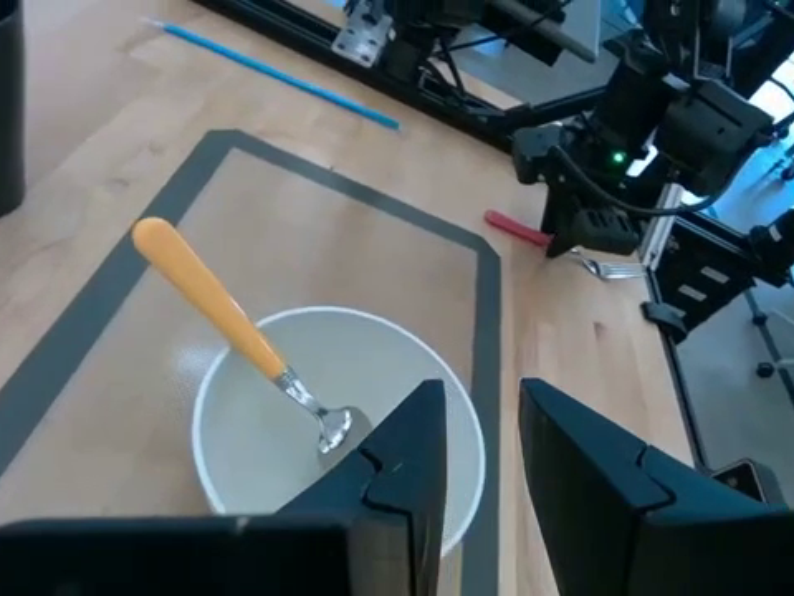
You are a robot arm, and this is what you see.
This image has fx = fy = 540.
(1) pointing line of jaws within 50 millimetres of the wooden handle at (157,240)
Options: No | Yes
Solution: No
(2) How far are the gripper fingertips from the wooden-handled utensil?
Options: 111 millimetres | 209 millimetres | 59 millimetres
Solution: 209 millimetres
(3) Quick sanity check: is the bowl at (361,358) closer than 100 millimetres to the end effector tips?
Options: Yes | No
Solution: No
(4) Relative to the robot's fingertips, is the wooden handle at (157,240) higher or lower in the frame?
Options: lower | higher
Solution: higher
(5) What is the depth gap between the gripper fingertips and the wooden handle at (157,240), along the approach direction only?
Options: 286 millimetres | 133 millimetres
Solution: 133 millimetres
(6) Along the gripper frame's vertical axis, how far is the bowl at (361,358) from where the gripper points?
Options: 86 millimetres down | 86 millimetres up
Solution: 86 millimetres down
